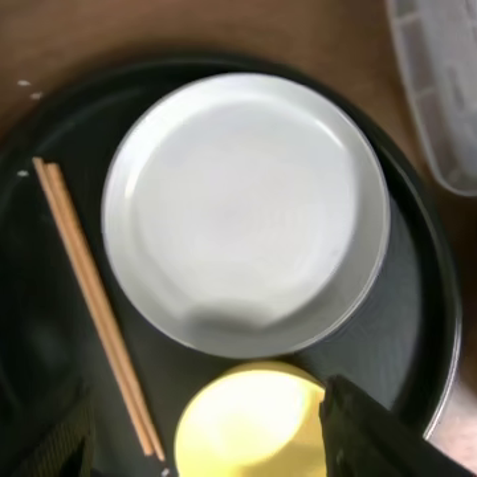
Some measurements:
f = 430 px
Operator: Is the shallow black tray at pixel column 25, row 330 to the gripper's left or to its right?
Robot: Left.
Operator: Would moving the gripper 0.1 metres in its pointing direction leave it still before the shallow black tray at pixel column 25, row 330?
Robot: Yes.
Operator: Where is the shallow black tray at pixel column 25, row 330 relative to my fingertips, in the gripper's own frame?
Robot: Left: 0.144 metres, down: 0.138 metres, forward: 0.207 metres.
